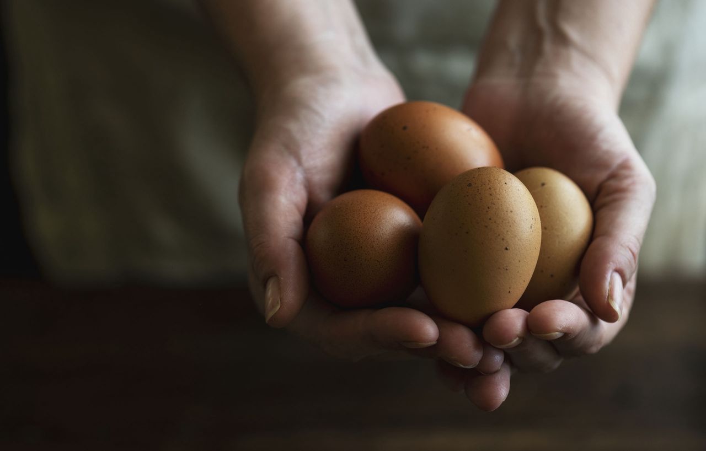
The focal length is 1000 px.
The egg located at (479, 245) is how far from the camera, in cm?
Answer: 35.3 centimetres
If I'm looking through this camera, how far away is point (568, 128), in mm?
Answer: 431 millimetres
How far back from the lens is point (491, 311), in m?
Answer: 0.359 metres
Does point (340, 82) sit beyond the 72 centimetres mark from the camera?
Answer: No
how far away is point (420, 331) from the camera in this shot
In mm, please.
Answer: 346 millimetres
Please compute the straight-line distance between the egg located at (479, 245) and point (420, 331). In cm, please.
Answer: 3.7 centimetres
